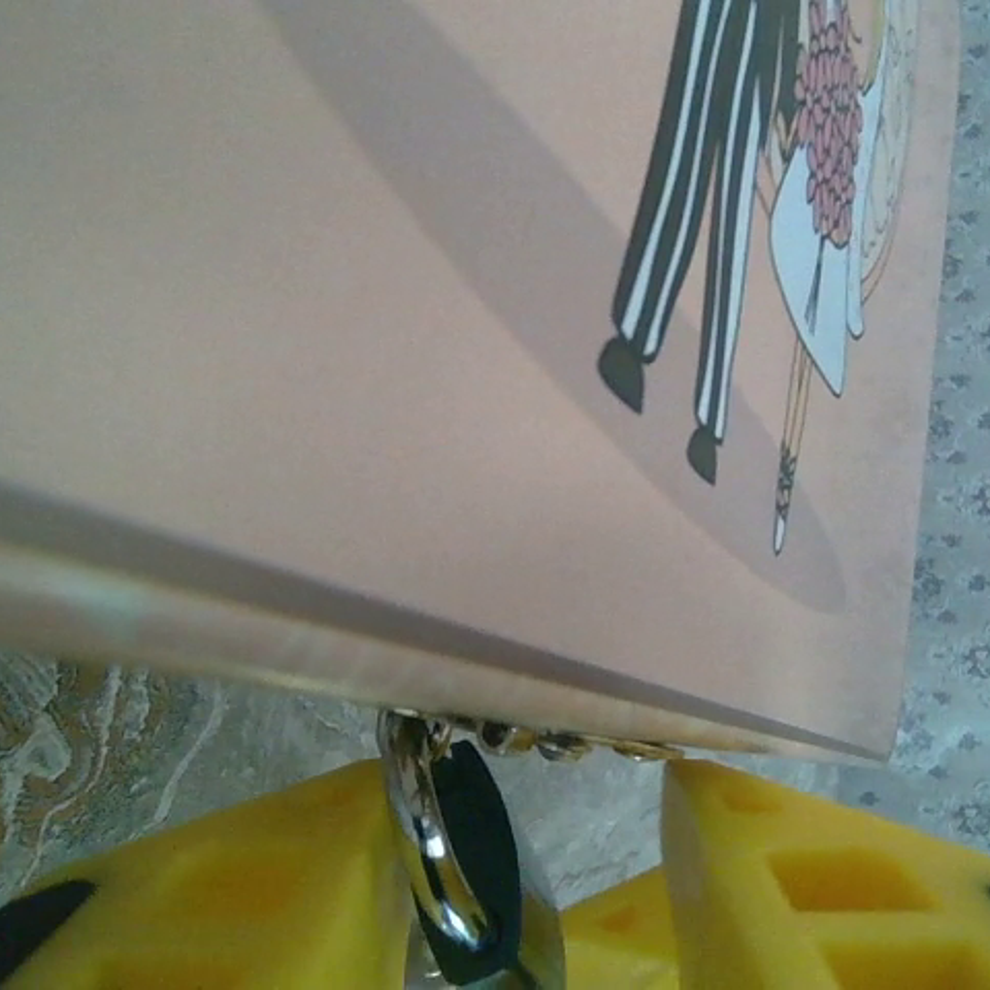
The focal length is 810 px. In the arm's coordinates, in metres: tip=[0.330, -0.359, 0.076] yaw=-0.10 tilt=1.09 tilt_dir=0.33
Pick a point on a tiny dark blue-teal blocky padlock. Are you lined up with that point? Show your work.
Tiny dark blue-teal blocky padlock: at (471, 877)
Spot straight below the gripper: (200, 712)
Error right in the picture ~ -0.011 m, ignoring height (the point only appears right of the landing spot because of the viewpoint)
Error up in the picture ~ -0.004 m
Picture right, in the arm's axes = (cos(yaw), sin(yaw)) = (cos(-0.10), sin(-0.10)) = (0.995, -0.100)
Picture up, in the arm's axes = (-sin(yaw), cos(yaw)) = (0.100, 0.995)
Move = error right * picture right + error up * picture up = -0.011 * (0.995, -0.100) + (-0.004) * (0.100, 0.995) = (-0.011, -0.003) m
Target = tip + move = (0.330, -0.359) + (-0.011, -0.003) = (0.319, -0.362) m
Distance to move = sqrt((-0.011)**2 + (-0.003)**2) = 0.011 m
Lined up (within 0.02 m)? 0.011 < 0.02, so yes
